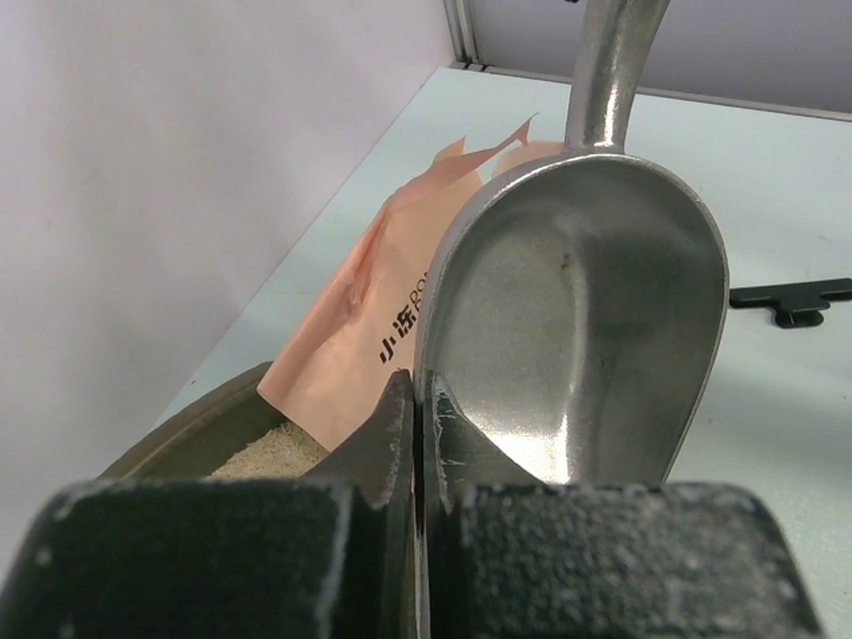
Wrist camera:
Is the claim 'the small black T-shaped clip @ (796, 305) is not on the right side of the photo' correct? -> No.
With only the camera's flash as light, would the grey metal scoop @ (573, 312) receive more flash light than the small black T-shaped clip @ (796, 305)? -> Yes.
If the grey metal scoop @ (573, 312) were shoved sideways into the small black T-shaped clip @ (796, 305), which side of the grey metal scoop @ (573, 312) would take the hit, right or left, as the camera sees it? -> Right.
Which direction of camera yaw, right or left, would take the grey metal scoop @ (573, 312) farther from the middle of the image? -> Left.
